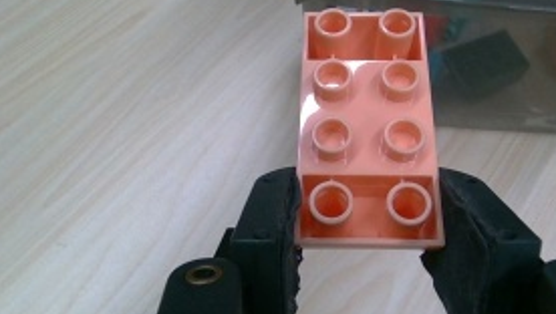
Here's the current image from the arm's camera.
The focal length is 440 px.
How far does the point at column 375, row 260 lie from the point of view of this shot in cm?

24.7 cm

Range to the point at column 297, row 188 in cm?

9.6 cm

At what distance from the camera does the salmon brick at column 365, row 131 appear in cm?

10.2 cm

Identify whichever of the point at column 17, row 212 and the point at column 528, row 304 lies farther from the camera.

The point at column 17, row 212

